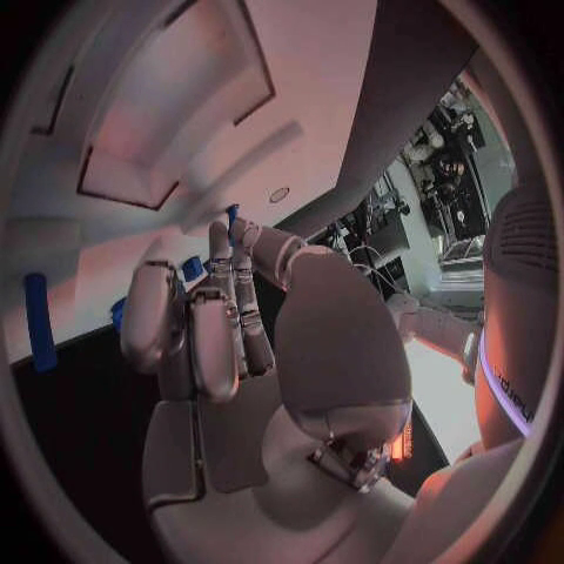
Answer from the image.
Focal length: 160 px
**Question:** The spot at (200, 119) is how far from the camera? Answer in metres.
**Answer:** 0.041 m.

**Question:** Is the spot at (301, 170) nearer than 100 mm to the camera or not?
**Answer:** Nope.

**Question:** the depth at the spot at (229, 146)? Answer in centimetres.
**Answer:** 7.2 cm.

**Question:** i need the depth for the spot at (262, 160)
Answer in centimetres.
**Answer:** 9.6 cm.

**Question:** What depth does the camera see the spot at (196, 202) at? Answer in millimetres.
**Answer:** 99 mm.

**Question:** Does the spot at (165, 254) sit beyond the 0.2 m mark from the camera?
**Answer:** Nope.

